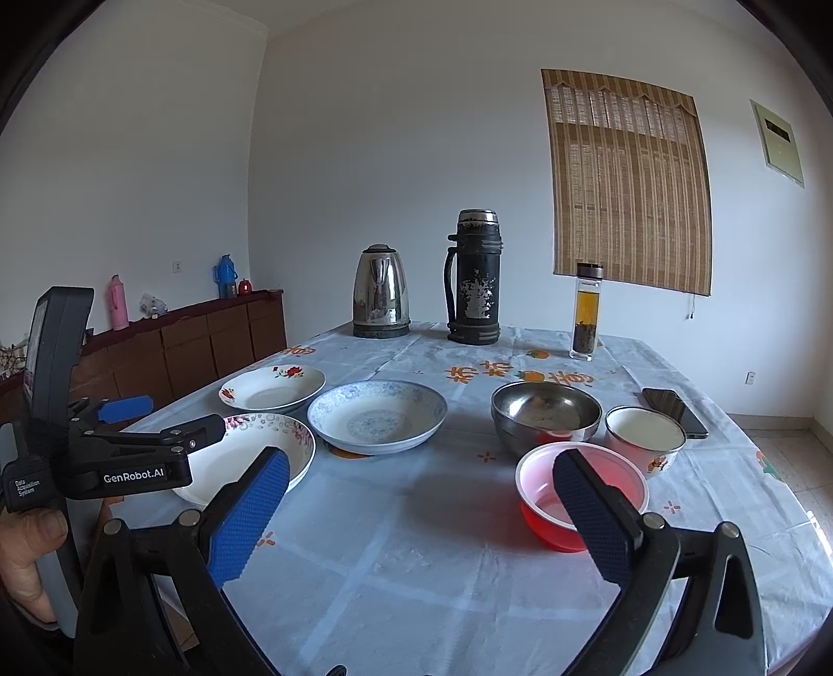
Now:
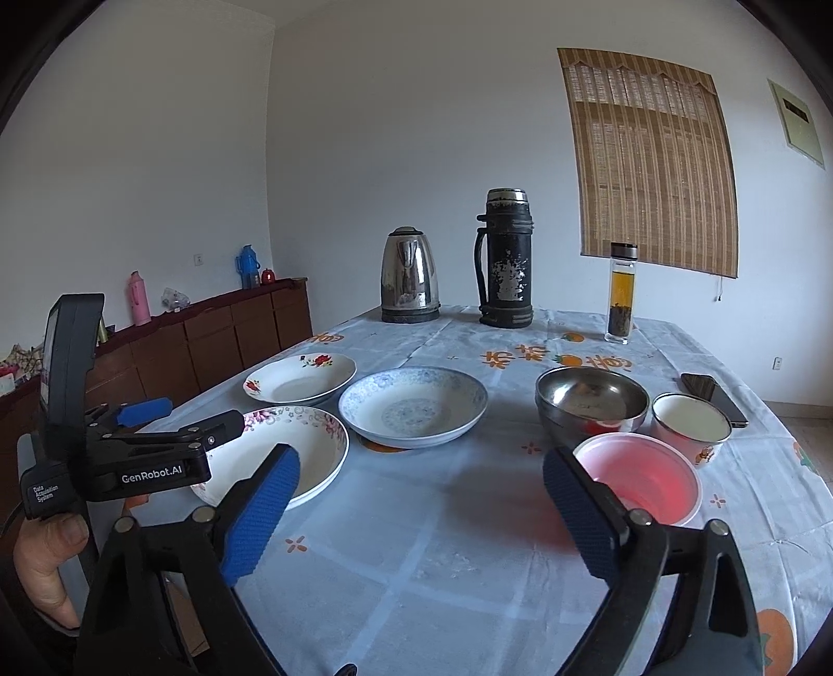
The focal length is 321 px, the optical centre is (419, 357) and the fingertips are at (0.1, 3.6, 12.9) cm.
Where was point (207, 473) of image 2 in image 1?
[189, 477]
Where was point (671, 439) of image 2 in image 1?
[623, 448]
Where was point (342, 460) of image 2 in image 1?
[308, 465]
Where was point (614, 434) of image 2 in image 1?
[563, 444]
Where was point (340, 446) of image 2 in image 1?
[307, 451]
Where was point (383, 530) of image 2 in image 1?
[345, 528]
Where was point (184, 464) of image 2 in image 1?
[166, 467]
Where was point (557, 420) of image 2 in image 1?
[511, 431]
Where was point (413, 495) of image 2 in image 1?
[373, 498]
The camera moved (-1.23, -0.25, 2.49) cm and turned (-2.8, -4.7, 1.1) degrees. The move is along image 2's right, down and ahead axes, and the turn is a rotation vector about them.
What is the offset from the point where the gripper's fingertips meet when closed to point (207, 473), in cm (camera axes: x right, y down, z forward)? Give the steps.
Match in image 1: (189, 477)
Lens distortion: too large to triangulate
Depth ≈ 12.9 cm
Right of the camera ≈ -10.8 cm
Down from the camera ≈ 5.9 cm
From the fingertips = (right, down, depth) − fingertips = (-10.8, 5.9, 12.9) − (0.1, 3.6, 12.9) = (-10.9, 2.3, 0.0) cm
Between the fingers? no
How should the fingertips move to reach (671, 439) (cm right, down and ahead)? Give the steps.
Match in image 1: (623, 448)
Lens distortion: too large to triangulate
Depth ≈ 23.1 cm
Right of the camera ≈ 24.4 cm
Down from the camera ≈ 7.9 cm
From the fingertips = (right, down, depth) − fingertips = (24.4, 7.9, 23.1) − (0.1, 3.6, 12.9) = (24.3, 4.3, 10.2) cm
Between the fingers? no
